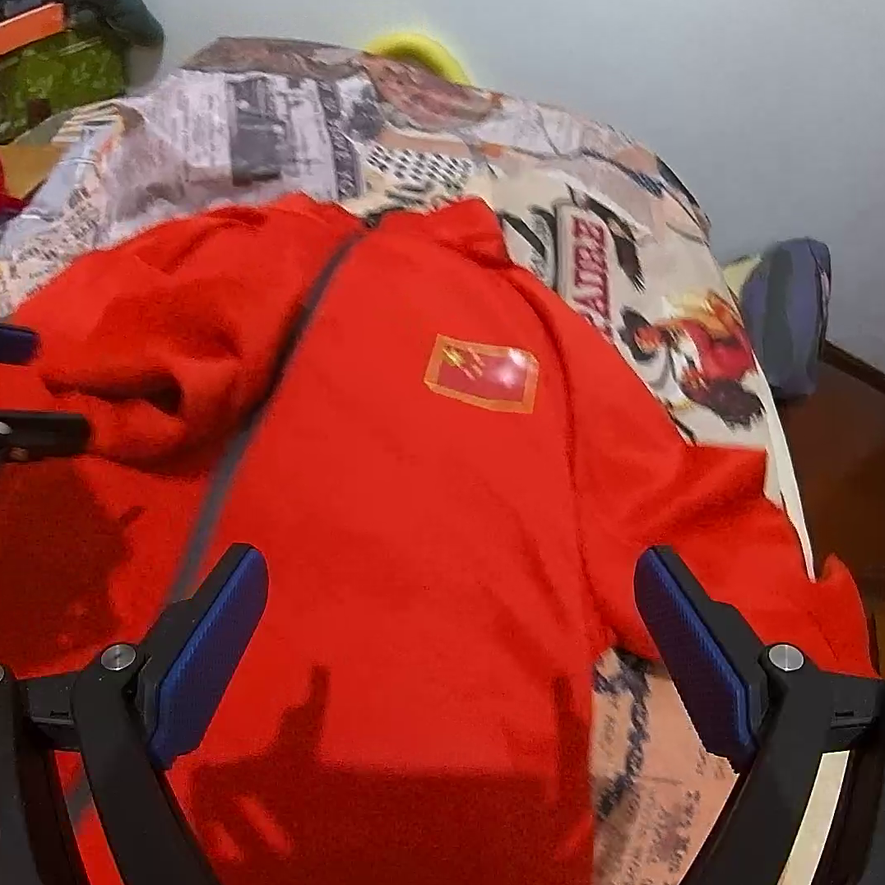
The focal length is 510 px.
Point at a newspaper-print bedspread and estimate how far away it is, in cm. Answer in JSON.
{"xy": [298, 130], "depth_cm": 46.9}
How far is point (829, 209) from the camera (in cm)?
108.7
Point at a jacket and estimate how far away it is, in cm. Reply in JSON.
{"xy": [429, 516], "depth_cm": 23.1}
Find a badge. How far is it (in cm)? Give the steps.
Position in the image: (483, 372)
Endpoints: (427, 366), (536, 385)
Span in the image = √((536 - 427)² + (385 - 366)²) = 111 px
Real span ≈ 6.4 cm
Depth = focal length × real span / span in the image = 510 × 6.4 / 111 = 29.4 cm
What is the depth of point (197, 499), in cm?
21.6
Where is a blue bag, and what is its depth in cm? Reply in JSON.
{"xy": [787, 311], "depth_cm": 112.2}
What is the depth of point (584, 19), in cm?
93.2
